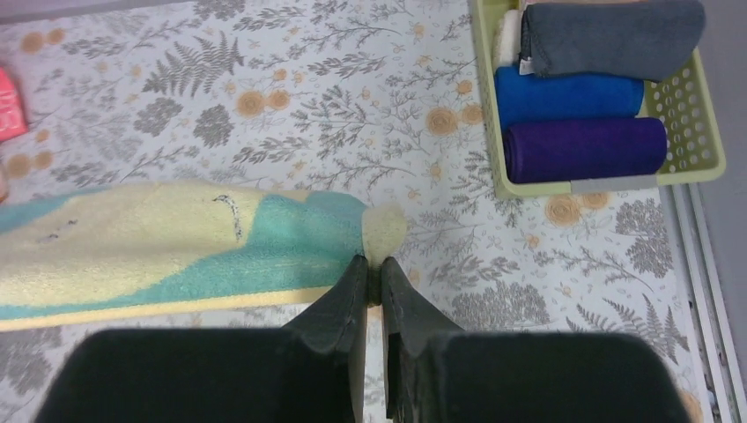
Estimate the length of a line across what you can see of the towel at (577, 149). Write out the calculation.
Actual size ≈ 15.9 cm
Opposite edges: (505, 154), (666, 144)
Size in the image = √((666 - 505)² + (154 - 144)²) = 161 px
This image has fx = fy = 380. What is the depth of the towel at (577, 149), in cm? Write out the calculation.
Depth = focal length × actual size / size in the image = 380 × 15.9 / 161 = 37.5 cm
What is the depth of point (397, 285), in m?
0.11
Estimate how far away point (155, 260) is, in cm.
15.9
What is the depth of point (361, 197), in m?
0.48
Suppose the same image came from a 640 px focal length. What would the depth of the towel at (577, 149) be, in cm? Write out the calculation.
Depth = focal length × actual size / size in the image = 640 × 15.9 / 161 = 63.2 cm
